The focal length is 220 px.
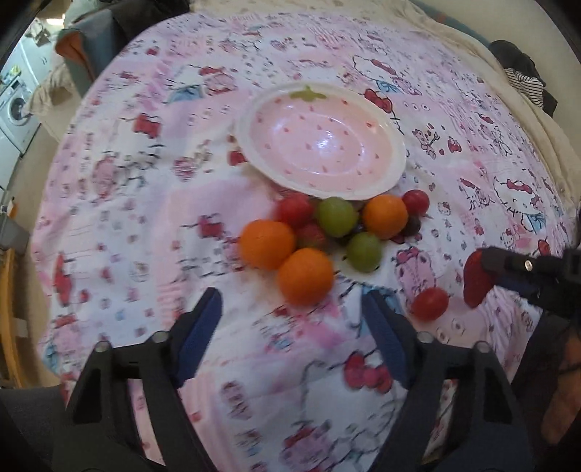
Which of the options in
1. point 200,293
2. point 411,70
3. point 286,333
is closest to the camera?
point 286,333

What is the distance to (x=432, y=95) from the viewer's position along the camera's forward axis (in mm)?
307

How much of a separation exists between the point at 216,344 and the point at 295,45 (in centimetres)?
51.8

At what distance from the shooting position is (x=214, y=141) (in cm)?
22.4

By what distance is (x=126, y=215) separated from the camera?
0.542ft

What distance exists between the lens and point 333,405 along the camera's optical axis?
12.4 cm

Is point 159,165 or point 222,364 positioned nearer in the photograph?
point 222,364

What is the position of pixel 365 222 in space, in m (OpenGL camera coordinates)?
(0.065, 0.010, -0.193)

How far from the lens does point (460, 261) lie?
0.18 m

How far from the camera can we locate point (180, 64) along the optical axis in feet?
0.90

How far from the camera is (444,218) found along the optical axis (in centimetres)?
21.5

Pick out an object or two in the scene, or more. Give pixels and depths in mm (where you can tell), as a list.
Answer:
- washing machine (14,108)
- pink strawberry-pattern bowl (397,159): 229 mm
- strawberry (476,279): 117 mm
- loose red tomato (430,303): 151 mm
- cream blanket (453,32)

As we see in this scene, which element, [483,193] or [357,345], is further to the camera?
[483,193]

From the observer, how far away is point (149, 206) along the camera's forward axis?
0.573 feet

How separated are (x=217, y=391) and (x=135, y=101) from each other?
0.35 meters

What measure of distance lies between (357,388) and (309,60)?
46.7cm

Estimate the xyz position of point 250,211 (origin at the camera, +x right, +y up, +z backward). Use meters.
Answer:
(-0.038, 0.020, -0.198)

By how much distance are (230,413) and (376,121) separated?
0.34 m
